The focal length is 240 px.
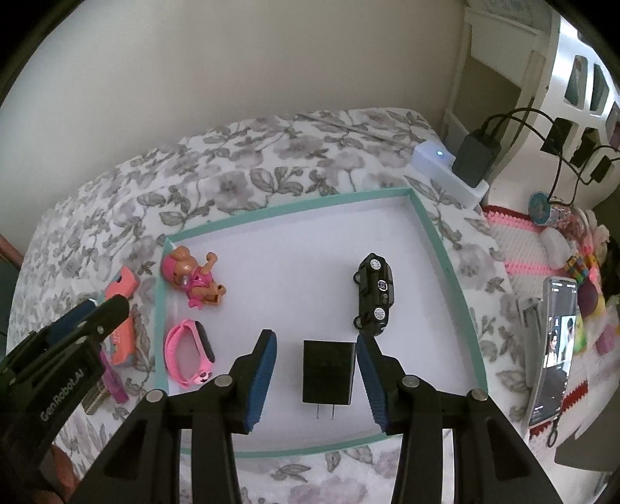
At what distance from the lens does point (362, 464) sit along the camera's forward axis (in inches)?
6.24

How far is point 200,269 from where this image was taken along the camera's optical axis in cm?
22.0

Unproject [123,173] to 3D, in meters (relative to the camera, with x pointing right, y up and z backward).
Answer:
(-0.434, 0.227, -0.375)

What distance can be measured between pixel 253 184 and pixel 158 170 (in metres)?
0.236

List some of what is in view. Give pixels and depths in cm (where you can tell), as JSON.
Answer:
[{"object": "black toy car", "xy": [376, 295], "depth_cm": 19.2}, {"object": "phone", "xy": [554, 349]}, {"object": "black plug charger", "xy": [329, 372], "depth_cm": 17.0}, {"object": "pink wristband", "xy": [190, 349], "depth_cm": 21.1}, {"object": "white power strip", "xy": [446, 167], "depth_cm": 26.1}]

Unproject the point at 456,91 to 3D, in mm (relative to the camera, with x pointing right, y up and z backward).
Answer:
(304, 390, -329)

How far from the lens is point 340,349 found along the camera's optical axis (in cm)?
17.4

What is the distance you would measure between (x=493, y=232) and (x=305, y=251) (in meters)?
0.256

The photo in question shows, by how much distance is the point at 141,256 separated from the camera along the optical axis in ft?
0.882

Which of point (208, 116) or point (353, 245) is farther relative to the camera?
point (208, 116)

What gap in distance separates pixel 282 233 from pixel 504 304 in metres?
0.270

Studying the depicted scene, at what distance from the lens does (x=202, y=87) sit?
330 millimetres

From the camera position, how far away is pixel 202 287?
208mm

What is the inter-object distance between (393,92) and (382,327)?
476mm

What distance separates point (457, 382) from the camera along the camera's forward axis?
7.10 inches

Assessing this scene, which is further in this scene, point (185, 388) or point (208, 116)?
point (208, 116)

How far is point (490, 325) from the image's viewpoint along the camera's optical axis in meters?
0.200

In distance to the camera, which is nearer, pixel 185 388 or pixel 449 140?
pixel 185 388
